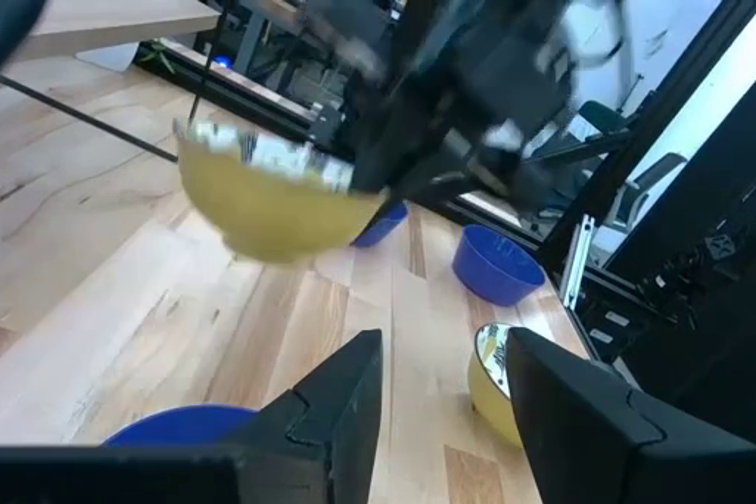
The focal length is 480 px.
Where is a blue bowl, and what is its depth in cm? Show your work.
Pixel: (485, 279)
Endpoints: (460, 245), (531, 292)
Span in the image = sqrt((531 - 460)^2 + (292 - 245)^2) = 85 px
True span: about 10.2 cm
Depth = focal length * true span / span in the image = 480 * 10.2 / 85 = 57.6 cm
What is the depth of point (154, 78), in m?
0.615
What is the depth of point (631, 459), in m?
0.060
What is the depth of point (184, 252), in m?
0.373
